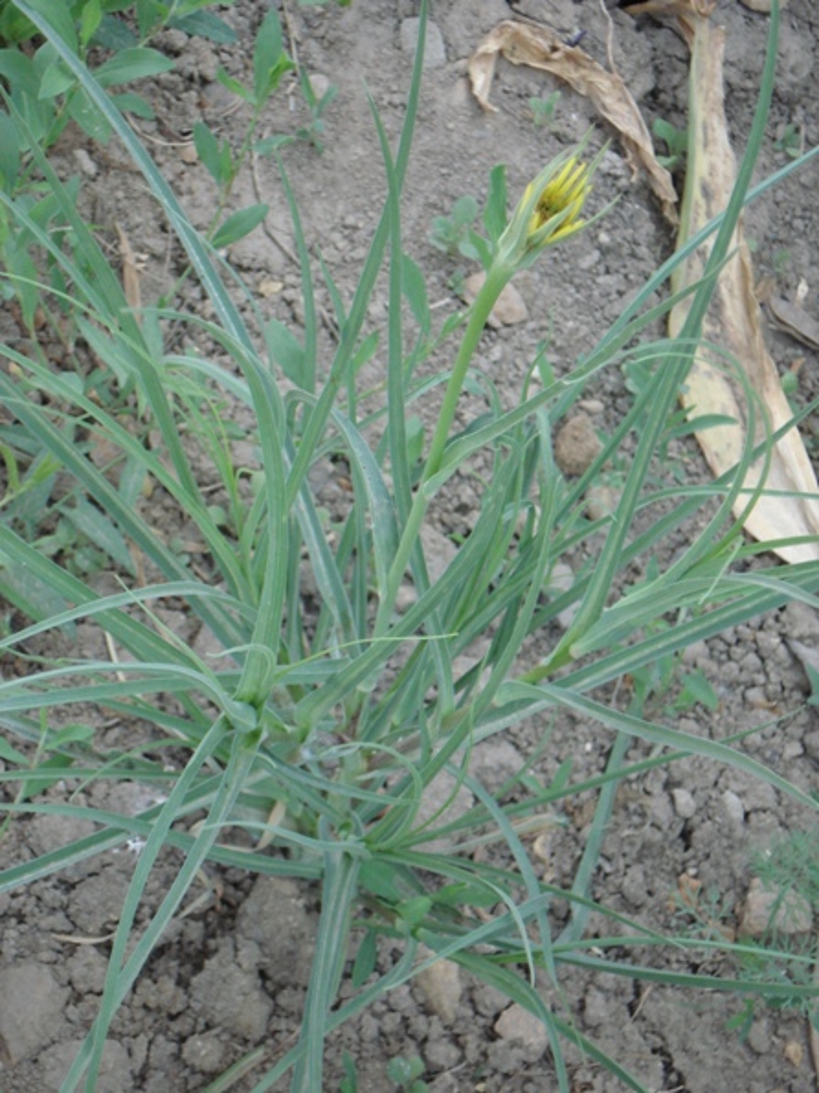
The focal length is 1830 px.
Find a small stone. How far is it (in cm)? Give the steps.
Position in the image: (441, 989)
Endpoints: (437, 961), (448, 1024)
Size in pixels = √((448 − 437)² + (1024 − 961)²) = 64 px
Actual size ≈ 2.4 cm
Distance = focal length × actual size / size in pixels = 1830 × 2.4 / 64 = 68.6 cm
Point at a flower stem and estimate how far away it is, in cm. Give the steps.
Position in the image: (441, 436)
Endpoints: (375, 634), (500, 263)
Size in pixels = √((500 − 375)² + (634 − 263)²) = 391 px
Actual size ≈ 10.9 cm
Distance = focal length × actual size / size in pixels = 1830 × 10.9 / 391 = 51.0 cm
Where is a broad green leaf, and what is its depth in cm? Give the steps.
Position in the image: (269, 57)
Endpoints: (259, 105), (272, 10)
Size in pixels = √((272 − 259)² + (105 − 10)²) = 96 px
Actual size ≈ 4.0 cm
Distance = focal length × actual size / size in pixels = 1830 × 4.0 / 96 = 76.2 cm
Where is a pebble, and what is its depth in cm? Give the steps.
Position in the image: (775, 912)
Endpoints: (742, 908), (812, 917)
Size in pixels = √((812 − 742)² + (917 − 908)²) = 71 px
Actual size ≈ 2.8 cm
Distance = focal length × actual size / size in pixels = 1830 × 2.8 / 71 = 72.2 cm
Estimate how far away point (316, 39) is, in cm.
87.7
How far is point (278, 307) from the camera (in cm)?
81.7
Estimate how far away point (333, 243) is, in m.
0.84
